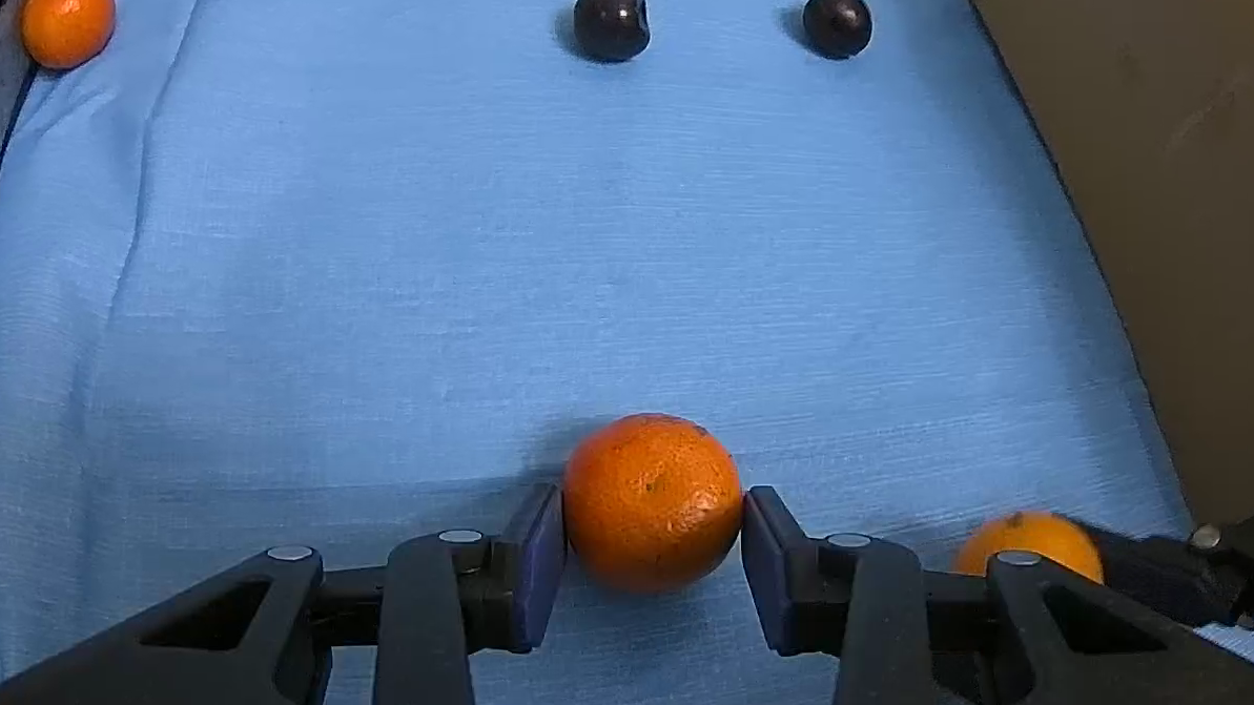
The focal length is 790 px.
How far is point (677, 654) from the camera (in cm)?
17.1
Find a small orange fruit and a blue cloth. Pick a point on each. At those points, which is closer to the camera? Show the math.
Small orange fruit: at (654, 497), depth: about 14.1 cm
Blue cloth: at (321, 270), depth: about 19.7 cm
Comparison: 14.1 < 19.7
Answer: small orange fruit
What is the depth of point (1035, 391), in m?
0.229
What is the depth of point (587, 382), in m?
0.200
